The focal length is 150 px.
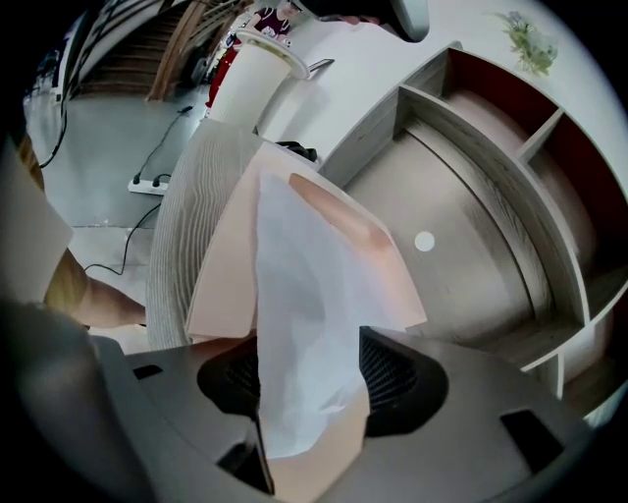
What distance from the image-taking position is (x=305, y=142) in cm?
68.5

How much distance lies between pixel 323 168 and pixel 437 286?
1.510 feet

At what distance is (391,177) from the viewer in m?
0.387

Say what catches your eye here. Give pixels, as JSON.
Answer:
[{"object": "folder", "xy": [226, 265]}, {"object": "sheet", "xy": [304, 294]}]

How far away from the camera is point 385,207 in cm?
40.5

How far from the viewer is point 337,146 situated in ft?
1.234

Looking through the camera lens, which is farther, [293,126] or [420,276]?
[293,126]

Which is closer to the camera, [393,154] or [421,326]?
[421,326]

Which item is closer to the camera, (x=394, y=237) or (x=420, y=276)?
(x=420, y=276)

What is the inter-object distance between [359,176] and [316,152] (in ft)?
0.900

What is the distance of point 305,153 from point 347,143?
0.785ft

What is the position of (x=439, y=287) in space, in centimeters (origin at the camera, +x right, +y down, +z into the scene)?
(30.0, 8.3, 29.9)

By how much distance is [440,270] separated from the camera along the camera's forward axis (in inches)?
11.78

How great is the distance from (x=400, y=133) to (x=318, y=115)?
1.686 ft

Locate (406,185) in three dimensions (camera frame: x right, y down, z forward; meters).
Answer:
(0.251, -0.191, 0.356)

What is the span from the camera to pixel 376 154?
1.368ft

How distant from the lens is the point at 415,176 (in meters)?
0.335

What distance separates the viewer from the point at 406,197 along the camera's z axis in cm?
35.8
